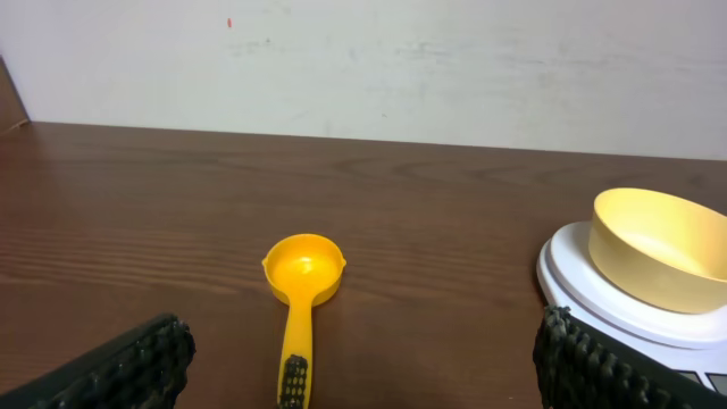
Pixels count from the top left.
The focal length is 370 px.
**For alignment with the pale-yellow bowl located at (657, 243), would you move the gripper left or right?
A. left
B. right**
B.

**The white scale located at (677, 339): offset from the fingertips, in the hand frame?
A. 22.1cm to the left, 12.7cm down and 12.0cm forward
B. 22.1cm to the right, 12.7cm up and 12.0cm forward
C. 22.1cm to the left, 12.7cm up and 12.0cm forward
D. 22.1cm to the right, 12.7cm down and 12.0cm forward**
D.

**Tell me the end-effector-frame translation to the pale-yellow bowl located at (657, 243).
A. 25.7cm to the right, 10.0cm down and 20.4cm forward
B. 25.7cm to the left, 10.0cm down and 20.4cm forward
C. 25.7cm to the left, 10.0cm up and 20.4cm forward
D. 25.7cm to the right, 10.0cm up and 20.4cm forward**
A.

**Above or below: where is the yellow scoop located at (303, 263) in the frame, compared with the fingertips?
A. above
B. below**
A.

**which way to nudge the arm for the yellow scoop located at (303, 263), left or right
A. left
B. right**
A.

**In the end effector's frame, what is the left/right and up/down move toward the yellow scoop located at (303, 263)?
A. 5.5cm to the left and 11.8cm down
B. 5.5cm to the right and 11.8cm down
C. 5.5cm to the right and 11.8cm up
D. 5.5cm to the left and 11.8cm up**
A.

